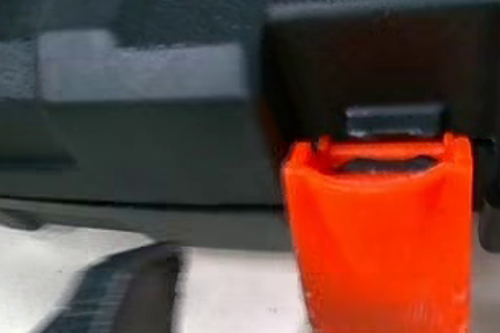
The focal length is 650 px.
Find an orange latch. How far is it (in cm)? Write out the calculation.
Pixel: (379, 213)
Edge pixels: (294, 239), (471, 239)
Apparent span = 471 - 294 = 177 px
Physical span ≈ 2.6 cm
Depth = focal length * physical span / apparent span = 650 * 2.6 / 177 = 9.5 cm
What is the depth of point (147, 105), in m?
0.101
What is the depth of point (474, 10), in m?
0.092
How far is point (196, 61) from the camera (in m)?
0.098
